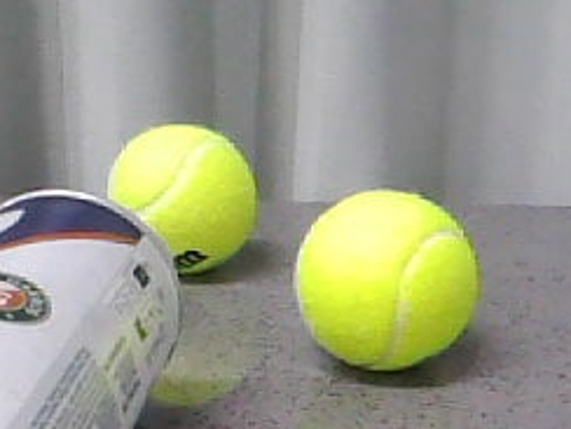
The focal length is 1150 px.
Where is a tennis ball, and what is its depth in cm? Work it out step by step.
Position in the image: (389, 268)
Opposite edges: (296, 280), (478, 280)
Size in pixels = 478 - 296 = 182 px
Real size ≈ 6.6 cm
Depth = focal length · real size / size in pixels = 1150 · 6.6 / 182 = 41.7 cm
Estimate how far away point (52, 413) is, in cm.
25.2
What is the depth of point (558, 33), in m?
0.637
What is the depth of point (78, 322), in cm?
28.7
